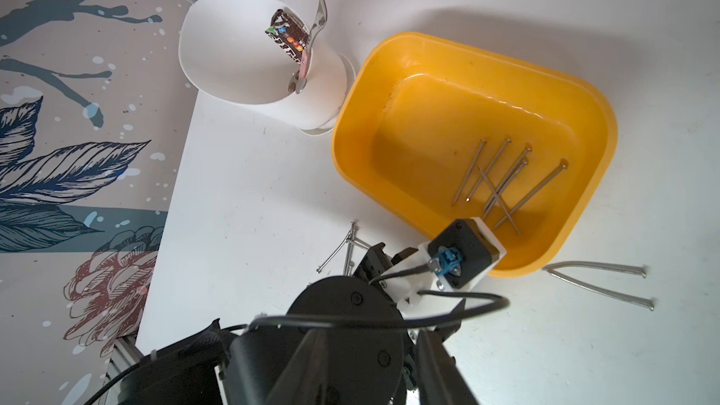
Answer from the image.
Question: Operator question: how far should I jog the arm left/right and up/down to center on the shallow yellow plastic storage box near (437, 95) in mm? Number only. Positive means right and up.
Answer: 79, 20

Question: Find the left/right offset of the thin grey metal nail near (483, 139) relative to the tips of the gripper. Measure in mm. Number only. Count right as positive.
Answer: 121

Question: What is the projected distance from the fingertips to the shallow yellow plastic storage box along the approach direction in mm? Number only.
Answer: 286

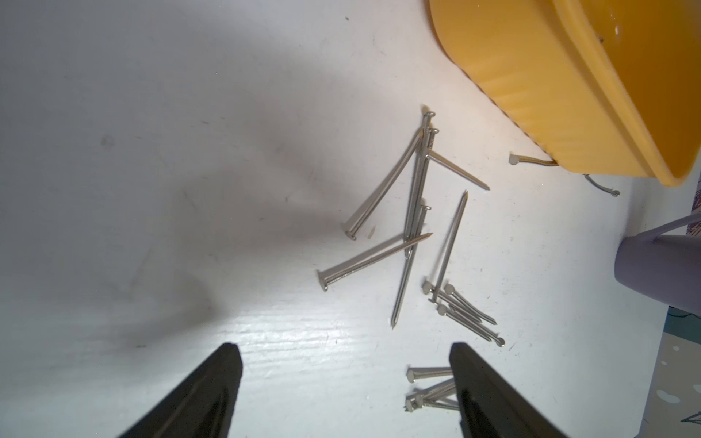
Question: Operator question: how far should I jog the arm left/right and up/down to center on the nail near (337, 276) in mm? Number only. Use signs: + is right and up.
Answer: -5, 1

Question: Find the left/right offset of the shallow yellow plastic storage box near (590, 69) relative to the tips of the gripper. Measure in mm. Number only. Count right as positive.
Answer: 116

Question: What is the projected distance from the fingertips to the shallow yellow plastic storage box along the approach direction in mm? Number only.
Answer: 71

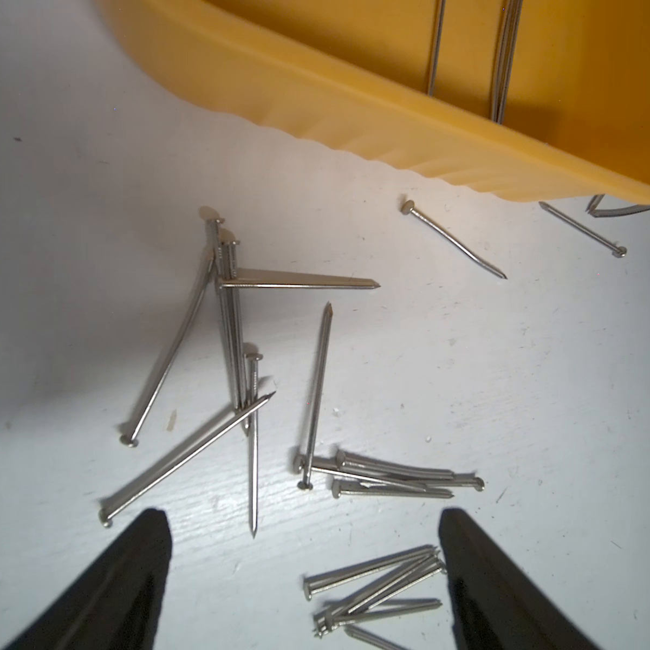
Question: Operator question: how far should I jog the arm left/right and up/down to center on the nail near (409, 208) in mm? Number only. Use signs: + is right and up.
Answer: 46, 55

Question: What is the projected distance from the fingertips to the shallow yellow plastic storage box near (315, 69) along the approach direction in mm? Number only.
Answer: 35

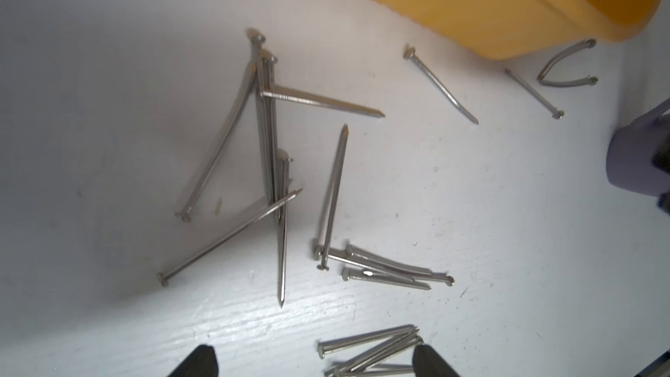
Question: Operator question: how far should I jog the arm left/right and up/down to center on the nail near (410, 55) in mm? Number only. Use signs: + is right and up.
Answer: 53, 95

Question: What is the projected distance from the fingertips to the shallow yellow plastic storage box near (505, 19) along the approach direction in mm? Number only.
Answer: 92

